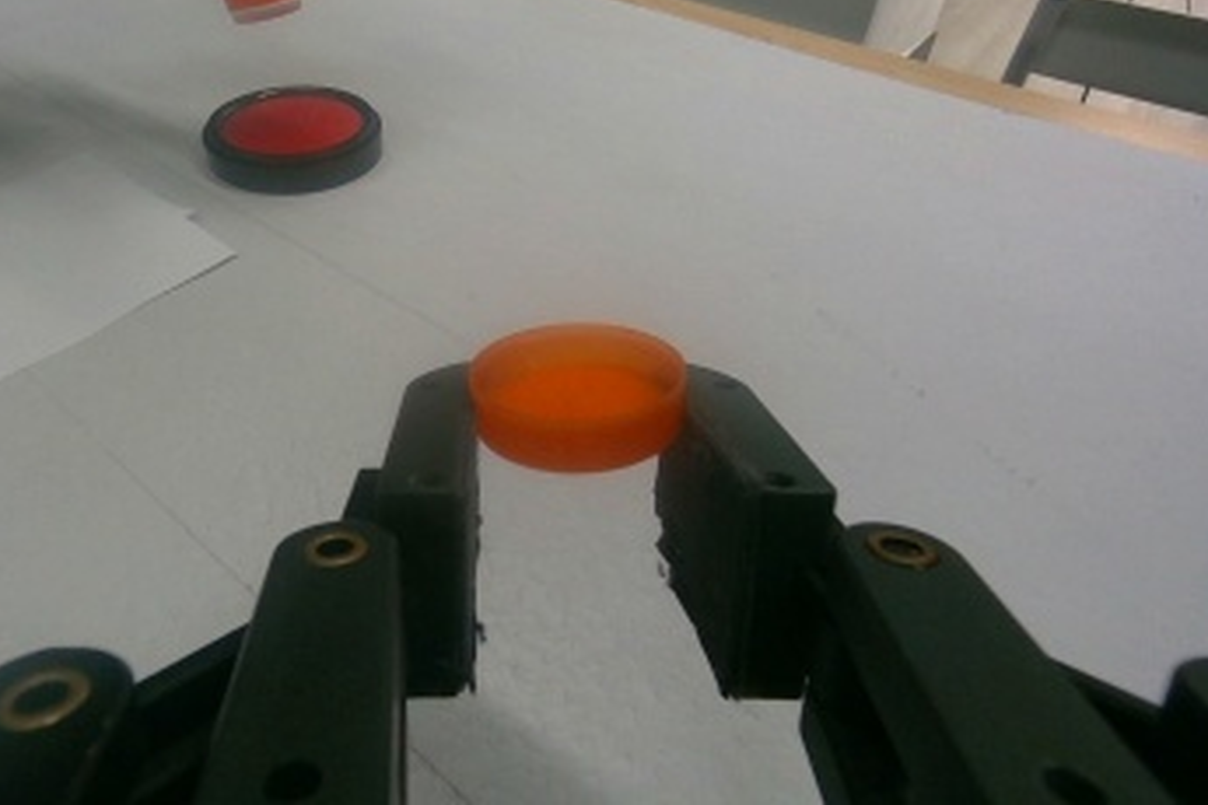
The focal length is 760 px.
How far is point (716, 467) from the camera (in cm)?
8.0
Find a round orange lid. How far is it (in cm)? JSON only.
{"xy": [572, 383], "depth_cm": 10.4}
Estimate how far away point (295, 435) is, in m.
0.20
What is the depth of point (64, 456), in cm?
19.0
